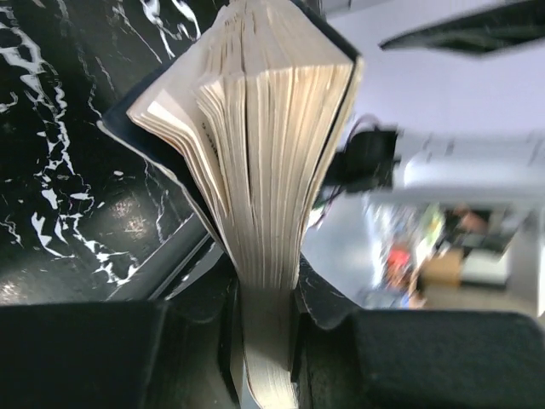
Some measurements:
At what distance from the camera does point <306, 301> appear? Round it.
8cm
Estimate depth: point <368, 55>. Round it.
69cm
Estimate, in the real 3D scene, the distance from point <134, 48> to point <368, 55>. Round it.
55cm
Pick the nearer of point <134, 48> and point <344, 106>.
Point <344, 106>
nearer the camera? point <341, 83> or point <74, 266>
Point <341, 83>
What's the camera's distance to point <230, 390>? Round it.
8cm
